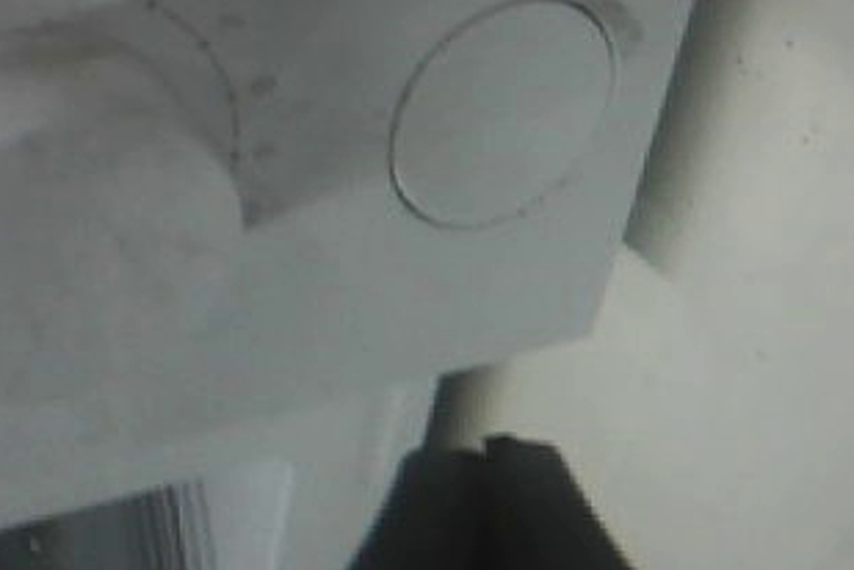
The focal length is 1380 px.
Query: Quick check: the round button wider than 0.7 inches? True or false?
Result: true
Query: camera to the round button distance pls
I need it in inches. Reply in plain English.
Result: It's about 7.2 inches away.
